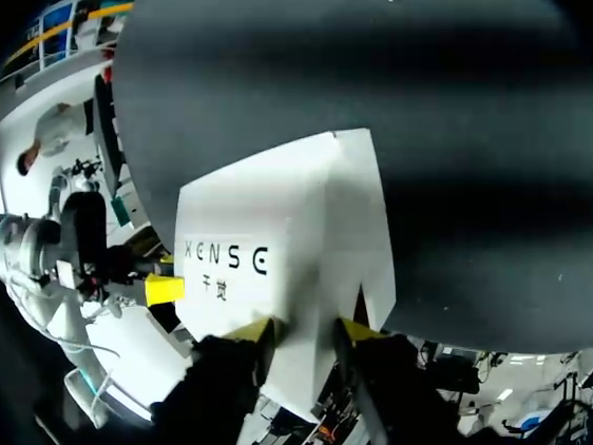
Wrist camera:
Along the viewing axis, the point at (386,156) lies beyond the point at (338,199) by 1 inch.
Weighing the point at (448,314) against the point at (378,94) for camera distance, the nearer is the point at (378,94).
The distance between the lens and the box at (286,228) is 4 inches.
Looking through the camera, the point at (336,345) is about 4 inches away.
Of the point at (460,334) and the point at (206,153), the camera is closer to the point at (460,334).
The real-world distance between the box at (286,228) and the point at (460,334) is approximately 7 inches.
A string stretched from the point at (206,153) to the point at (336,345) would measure 9 inches.
